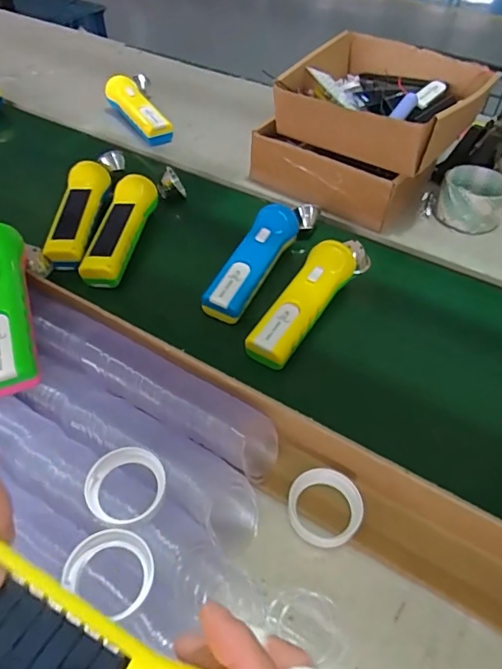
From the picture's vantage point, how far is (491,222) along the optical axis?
2.044 ft

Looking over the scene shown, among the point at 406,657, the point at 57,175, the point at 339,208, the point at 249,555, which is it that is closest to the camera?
the point at 406,657

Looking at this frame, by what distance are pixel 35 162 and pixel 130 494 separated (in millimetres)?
669

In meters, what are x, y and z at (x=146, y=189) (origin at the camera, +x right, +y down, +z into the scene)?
(-0.131, -0.180, 0.606)

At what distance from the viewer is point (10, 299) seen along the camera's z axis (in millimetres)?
416

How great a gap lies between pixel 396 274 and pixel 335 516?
313 millimetres

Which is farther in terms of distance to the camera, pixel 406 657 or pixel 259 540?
pixel 259 540

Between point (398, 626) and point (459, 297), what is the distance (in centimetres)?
36.1

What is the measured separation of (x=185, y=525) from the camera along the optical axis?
356 mm

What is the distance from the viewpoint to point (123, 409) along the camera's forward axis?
40.6 centimetres

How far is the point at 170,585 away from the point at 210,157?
0.59 m

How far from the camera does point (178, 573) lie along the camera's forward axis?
1.096 feet

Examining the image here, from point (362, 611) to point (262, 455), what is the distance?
0.416 feet

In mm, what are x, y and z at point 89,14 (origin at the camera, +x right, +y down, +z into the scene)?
(-692, -1369, 2056)

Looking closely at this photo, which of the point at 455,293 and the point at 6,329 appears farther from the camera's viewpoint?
the point at 455,293

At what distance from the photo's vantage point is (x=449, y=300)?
0.56m

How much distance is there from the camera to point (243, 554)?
374 mm

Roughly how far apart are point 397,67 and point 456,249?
0.30 metres

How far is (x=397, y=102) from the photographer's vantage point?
61.0 cm

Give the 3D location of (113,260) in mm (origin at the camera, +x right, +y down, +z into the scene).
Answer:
(-147, -80, 527)

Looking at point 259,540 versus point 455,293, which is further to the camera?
point 455,293

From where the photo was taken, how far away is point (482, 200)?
1.984 feet

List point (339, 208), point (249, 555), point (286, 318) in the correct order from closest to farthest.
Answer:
point (249, 555)
point (286, 318)
point (339, 208)
